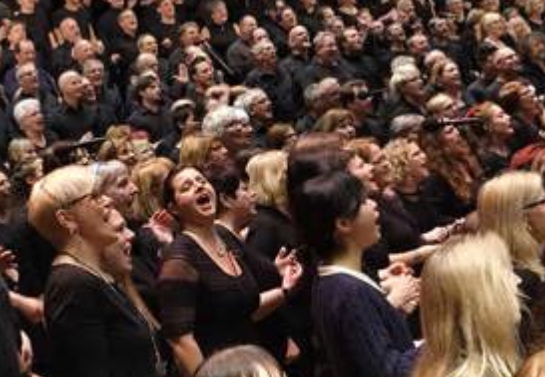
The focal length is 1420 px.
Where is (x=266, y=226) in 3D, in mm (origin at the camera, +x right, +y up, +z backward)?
(-22, -134, -5041)

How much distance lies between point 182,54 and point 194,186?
6.31 m

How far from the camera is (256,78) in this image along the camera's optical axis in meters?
10.4

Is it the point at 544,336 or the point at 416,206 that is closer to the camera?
the point at 544,336

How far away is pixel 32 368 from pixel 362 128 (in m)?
3.43

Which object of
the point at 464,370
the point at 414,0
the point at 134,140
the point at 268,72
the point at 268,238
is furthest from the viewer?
the point at 414,0

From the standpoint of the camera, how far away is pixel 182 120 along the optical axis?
826 centimetres

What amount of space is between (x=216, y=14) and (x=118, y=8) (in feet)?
2.85

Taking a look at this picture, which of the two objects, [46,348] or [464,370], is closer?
[464,370]

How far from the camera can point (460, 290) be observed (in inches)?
119

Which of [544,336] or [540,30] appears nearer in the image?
[544,336]

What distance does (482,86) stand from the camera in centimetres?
896

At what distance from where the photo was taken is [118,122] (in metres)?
9.53

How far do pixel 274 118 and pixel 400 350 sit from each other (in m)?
6.66

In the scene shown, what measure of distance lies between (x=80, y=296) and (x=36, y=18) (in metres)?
8.70

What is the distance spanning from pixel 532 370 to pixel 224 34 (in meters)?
10.3

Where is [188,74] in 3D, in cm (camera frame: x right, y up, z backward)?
(-60, 82, -1018)

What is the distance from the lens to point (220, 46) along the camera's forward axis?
12226 mm

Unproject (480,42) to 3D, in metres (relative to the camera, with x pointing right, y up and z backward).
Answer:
(1.49, 1.06, -10.50)

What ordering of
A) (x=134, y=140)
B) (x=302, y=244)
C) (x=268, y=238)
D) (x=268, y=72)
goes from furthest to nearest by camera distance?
(x=268, y=72), (x=134, y=140), (x=268, y=238), (x=302, y=244)

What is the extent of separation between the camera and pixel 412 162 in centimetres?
580

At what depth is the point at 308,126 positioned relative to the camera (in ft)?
26.8

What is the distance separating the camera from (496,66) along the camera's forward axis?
8.61 m
